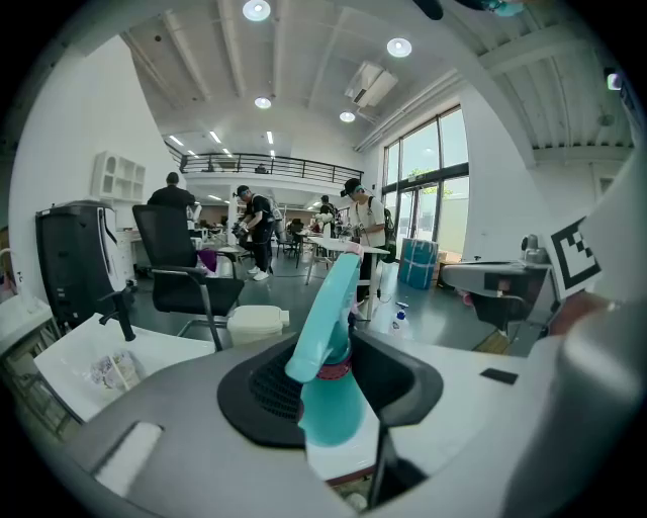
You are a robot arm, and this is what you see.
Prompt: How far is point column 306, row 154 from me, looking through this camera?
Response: ~5.3 m.

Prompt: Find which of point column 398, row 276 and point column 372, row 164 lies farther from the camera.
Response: Point column 372, row 164.

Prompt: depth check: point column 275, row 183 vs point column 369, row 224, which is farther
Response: Point column 275, row 183.

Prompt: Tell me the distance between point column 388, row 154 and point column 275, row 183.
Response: ~4.3 m.

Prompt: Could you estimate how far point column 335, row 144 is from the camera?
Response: ~5.4 m.

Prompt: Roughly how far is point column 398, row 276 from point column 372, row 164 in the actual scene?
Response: ~4.5 m.

